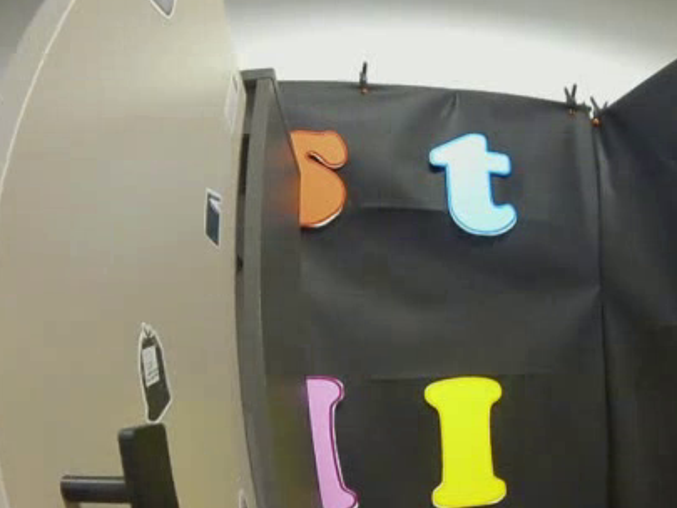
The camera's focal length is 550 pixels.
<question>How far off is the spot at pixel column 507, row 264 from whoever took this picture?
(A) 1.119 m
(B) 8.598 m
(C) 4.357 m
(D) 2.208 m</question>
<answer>A</answer>
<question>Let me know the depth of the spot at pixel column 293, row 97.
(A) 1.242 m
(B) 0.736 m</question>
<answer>A</answer>
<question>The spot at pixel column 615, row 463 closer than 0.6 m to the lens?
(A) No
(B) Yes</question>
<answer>A</answer>
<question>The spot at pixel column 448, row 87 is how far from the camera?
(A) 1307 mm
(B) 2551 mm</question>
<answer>A</answer>
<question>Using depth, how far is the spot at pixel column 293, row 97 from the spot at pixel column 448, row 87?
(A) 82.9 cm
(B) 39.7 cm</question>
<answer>B</answer>
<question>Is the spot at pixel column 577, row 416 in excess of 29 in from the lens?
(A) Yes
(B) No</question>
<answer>A</answer>
